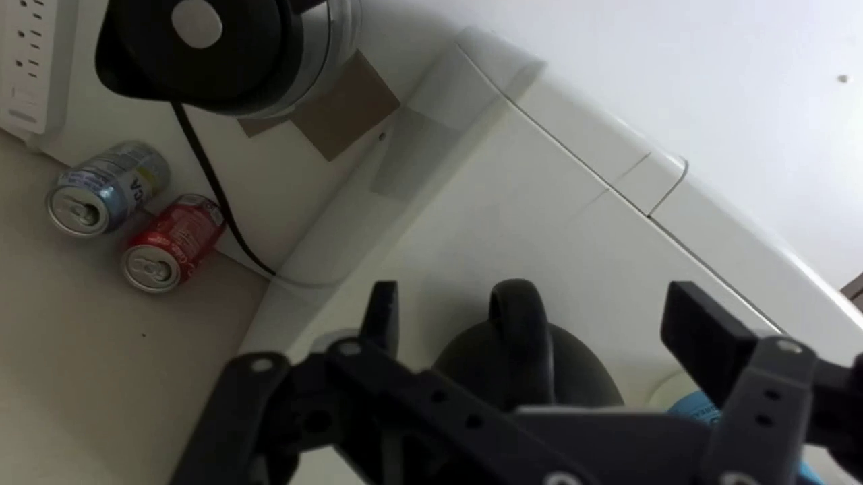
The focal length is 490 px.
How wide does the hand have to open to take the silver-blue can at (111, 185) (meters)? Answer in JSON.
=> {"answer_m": 0.068}
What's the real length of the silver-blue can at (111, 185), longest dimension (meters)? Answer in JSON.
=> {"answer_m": 0.125}
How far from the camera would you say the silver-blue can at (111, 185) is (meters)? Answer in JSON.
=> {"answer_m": 0.460}
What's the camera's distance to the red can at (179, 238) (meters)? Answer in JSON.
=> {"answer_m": 0.493}
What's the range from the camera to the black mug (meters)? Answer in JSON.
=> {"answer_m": 0.208}
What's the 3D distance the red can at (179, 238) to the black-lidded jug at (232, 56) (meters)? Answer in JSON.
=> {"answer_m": 0.259}
